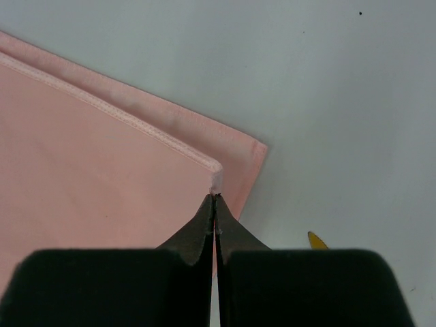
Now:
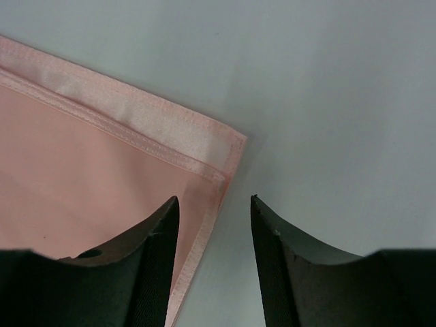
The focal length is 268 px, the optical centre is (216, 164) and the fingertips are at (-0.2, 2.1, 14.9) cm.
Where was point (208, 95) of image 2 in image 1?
[237, 113]
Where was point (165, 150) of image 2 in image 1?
[202, 155]
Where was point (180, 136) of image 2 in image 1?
[215, 144]
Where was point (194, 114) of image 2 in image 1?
[227, 128]
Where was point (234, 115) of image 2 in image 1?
[258, 129]
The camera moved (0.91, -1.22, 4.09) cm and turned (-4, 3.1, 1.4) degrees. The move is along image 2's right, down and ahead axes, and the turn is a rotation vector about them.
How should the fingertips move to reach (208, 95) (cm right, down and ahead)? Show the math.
Match in image 1: (237, 113)
Lens distortion: small
With the camera's turn undone = (237, 113) rotated by (4, -3.1, -1.4) degrees = (221, 93)
Parallax in x = 221 − 208 = 13 px
Pixels from centre = 221 − 216 = 5 px
Depth = (focal length × move right − pixels from centre × move ahead) ÷ parallax = (268 × 0.91 − 5 × 4.09) ÷ 13 = (243.88 − 20.45) ÷ 13 = 223.43 ÷ 13 = 17.2 cm
Right of the camera = (x − centre x) × depth ÷ focal length = (208 − 216) × 17.2 ÷ 268 = -0.5 cm
Down from the camera = (y − centre y) × depth ÷ focal length = (95 − 164) × 17.2 ÷ 268 = -4.4 cm
Offset = (right, down, depth) − fingertips = (-0.5, -4.4, 17.2) − (-0.2, 2.1, 14.9) = (-0.3, -6.5, 2.3) cm
Would closing now pinch that exact spot? no
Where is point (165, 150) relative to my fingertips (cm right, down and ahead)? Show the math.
Match in image 1: (202, 155)
Lens distortion: small
With the camera's turn undone = (202, 155) rotated by (4, -3.1, -1.4) degrees = (187, 137)
Parallax in x = 187 − 165 = 22 px
Pixels from centre = 187 − 216 = -29 px
Depth = (focal length × move right − pixels from centre × move ahead) ÷ parallax = (268 × 0.91 − (-29) × 4.09) ÷ 22 = (243.88 − (-118.61)) ÷ 22 = 362.49 ÷ 22 = 16.5 cm
Right of the camera = (x − centre x) × depth ÷ focal length = (165 − 216) × 16.5 ÷ 268 = -3.1 cm
Down from the camera = (y − centre y) × depth ÷ focal length = (150 − 164) × 16.5 ÷ 268 = -0.9 cm
Offset = (right, down, depth) − fingertips = (-3.1, -0.9, 16.5) − (-0.2, 2.1, 14.9) = (-2.9, -3.0, 1.6) cm
Would closing now pinch that exact spot? no
